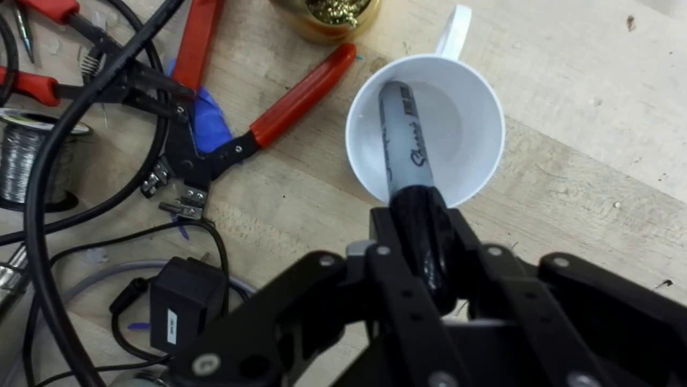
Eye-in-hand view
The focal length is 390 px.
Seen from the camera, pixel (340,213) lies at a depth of 28 centimetres.
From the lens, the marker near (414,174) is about 17 centimetres away.
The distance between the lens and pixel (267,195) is 28 centimetres.
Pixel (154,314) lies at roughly 26 centimetres from the camera.
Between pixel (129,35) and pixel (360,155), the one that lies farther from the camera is pixel (129,35).
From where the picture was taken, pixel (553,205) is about 26 centimetres away.
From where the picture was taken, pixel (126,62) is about 24 centimetres away.
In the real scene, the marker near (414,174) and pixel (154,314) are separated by 20 centimetres, point to point.
